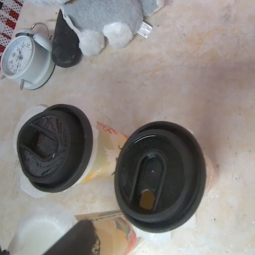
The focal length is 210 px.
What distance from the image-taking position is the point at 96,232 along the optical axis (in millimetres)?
260

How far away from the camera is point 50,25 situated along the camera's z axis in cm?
61.2

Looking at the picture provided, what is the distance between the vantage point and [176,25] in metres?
0.410

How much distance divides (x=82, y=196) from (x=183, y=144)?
1.076ft

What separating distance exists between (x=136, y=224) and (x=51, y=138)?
0.128m

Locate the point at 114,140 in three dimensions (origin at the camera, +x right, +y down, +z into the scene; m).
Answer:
(-0.014, 0.016, 0.289)

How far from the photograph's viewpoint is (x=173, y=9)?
1.390 ft

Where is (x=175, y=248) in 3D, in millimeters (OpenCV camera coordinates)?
(80, 183, 330)

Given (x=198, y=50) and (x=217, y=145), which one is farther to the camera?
(x=198, y=50)

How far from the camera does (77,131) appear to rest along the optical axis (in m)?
0.239

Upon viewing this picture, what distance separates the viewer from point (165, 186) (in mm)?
167

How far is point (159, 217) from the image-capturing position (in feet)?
0.537

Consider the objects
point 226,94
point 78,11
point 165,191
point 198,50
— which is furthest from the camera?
point 78,11

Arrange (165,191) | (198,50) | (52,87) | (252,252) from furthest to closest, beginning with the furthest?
(52,87) > (198,50) > (252,252) > (165,191)

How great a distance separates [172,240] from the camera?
13.18 inches

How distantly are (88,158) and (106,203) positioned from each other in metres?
0.204

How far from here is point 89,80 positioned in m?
0.503

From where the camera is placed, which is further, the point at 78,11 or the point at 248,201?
the point at 78,11

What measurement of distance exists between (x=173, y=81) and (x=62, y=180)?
25.3 centimetres

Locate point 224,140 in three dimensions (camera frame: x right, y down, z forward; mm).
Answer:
(163, 21, 317)

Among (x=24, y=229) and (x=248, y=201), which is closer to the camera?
(x=24, y=229)

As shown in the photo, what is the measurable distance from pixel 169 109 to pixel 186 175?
23.5 centimetres

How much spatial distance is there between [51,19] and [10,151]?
338 mm
